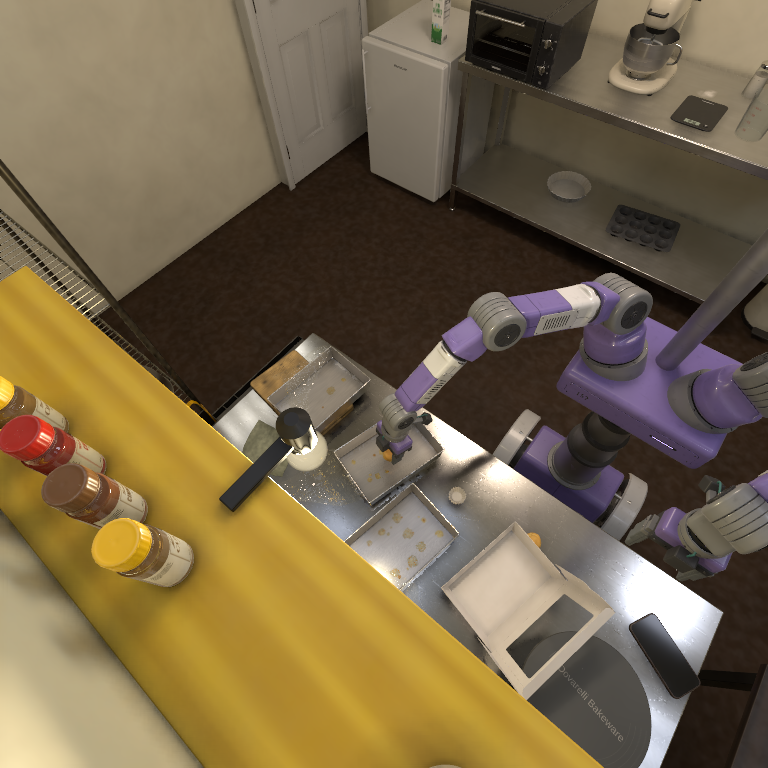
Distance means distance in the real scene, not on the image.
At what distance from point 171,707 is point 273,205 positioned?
3.149 m

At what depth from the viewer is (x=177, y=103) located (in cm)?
237.8

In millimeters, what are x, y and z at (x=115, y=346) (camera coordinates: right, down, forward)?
(-341, -48, 581)

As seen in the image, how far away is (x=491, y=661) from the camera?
104.3 cm

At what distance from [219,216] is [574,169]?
2283 millimetres

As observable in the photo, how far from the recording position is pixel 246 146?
284.6 cm

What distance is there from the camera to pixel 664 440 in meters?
1.092

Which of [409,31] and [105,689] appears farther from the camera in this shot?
[409,31]

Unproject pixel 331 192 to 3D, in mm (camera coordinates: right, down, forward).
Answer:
(-362, -1321, 3150)

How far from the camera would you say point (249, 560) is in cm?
44.5

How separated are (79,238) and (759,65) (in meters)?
3.302

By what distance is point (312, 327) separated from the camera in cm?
257.0

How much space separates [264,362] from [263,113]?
5.225 ft

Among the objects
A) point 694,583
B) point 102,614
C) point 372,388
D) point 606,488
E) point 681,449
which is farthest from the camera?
point 694,583

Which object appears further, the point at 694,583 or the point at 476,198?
the point at 476,198

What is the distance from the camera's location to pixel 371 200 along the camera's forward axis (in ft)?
10.150

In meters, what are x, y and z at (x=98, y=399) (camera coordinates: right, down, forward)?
(-0.339, 0.018, 0.542)

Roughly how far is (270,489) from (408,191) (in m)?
3.021

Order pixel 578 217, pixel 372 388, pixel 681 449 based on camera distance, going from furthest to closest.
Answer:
pixel 578 217 > pixel 372 388 > pixel 681 449

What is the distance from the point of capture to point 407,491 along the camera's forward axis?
1.219m

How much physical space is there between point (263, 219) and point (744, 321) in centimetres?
290.8

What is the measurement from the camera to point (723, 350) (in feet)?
7.863

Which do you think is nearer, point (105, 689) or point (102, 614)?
point (105, 689)
